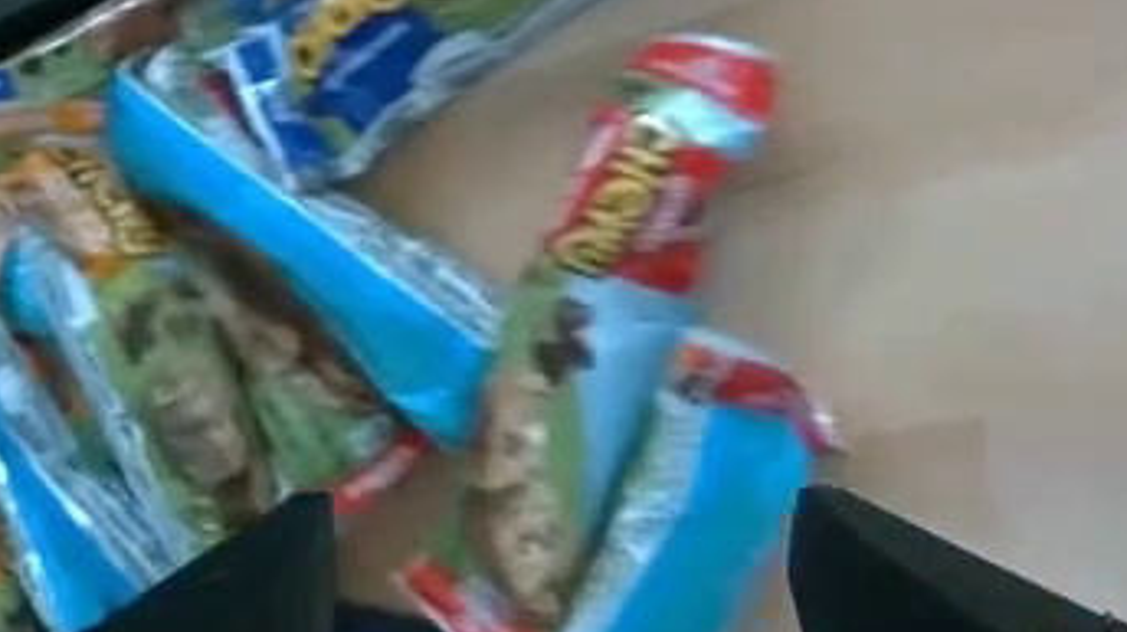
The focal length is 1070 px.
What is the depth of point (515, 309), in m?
0.212
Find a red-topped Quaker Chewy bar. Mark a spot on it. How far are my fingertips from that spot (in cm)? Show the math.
Where the fingertips would meet: at (589, 546), depth ~ 10.9 cm
Red-topped Quaker Chewy bar: at (597, 309), depth ~ 20.6 cm
Ahead = object depth - fingertip depth = 20.6 - 10.9 = 9.7 cm
Right of the fingertips ~ 1.1 cm
Down from the fingertips ~ -2.9 cm
Straight-line distance = sqrt(ahead**2 + right**2 + down**2) = sqrt(9.7**2 + 1.1**2 + (-2.9)**2) = 10.2 cm
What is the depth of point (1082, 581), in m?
0.186
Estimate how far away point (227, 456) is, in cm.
22.3
